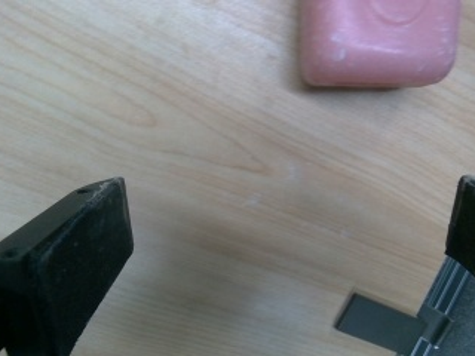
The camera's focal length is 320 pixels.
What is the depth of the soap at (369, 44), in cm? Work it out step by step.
Physical size: about 5.3 cm
Opposite edges: (299, 44), (456, 44)
Size in the image = 456 - 299 = 157 px
Distance from the camera = focal length * physical size / size in the image = 320 * 5.3 / 157 = 10.8 cm
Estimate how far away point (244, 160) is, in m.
0.136
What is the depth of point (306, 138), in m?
0.137
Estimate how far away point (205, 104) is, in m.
0.129
